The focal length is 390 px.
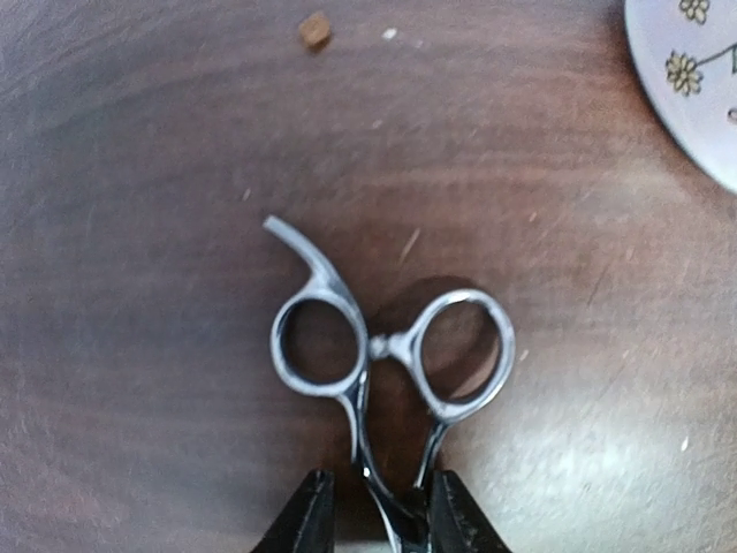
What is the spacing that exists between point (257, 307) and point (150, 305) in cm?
3.2

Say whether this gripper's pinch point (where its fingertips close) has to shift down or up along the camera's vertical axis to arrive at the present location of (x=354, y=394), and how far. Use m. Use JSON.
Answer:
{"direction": "up", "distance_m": 0.027}

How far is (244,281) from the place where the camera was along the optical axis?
0.302 feet

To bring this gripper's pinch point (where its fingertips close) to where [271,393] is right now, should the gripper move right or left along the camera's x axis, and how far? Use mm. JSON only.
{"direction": "left", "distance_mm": 28}

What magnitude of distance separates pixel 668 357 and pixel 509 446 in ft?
0.181

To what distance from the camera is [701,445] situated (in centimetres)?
9.3

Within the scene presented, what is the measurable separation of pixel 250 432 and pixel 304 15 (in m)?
0.115

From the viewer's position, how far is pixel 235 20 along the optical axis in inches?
3.47

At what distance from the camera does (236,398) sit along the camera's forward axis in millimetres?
94

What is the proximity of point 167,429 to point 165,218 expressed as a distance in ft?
0.194

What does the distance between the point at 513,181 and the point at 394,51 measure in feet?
0.150

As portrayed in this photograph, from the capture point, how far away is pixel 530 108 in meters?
0.088

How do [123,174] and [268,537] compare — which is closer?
[268,537]

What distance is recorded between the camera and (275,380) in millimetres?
93

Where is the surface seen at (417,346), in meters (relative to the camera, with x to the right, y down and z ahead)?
(0.009, 0.014, 0.090)

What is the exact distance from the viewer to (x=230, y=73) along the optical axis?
89 mm

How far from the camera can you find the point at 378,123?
0.293 ft

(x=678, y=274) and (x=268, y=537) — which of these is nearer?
(x=268, y=537)

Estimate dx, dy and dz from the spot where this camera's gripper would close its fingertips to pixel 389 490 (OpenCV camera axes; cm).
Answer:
(0.2, 0.1, 0.1)

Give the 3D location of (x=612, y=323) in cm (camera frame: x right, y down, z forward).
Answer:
(6.3, 0.9, 9.1)

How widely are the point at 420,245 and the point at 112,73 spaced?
11.0 cm

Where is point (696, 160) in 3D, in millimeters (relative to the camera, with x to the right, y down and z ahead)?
(91, -36, 81)

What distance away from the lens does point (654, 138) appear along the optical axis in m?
0.088

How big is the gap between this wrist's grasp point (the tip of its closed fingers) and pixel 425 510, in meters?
0.014

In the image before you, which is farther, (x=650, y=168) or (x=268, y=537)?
(x=650, y=168)
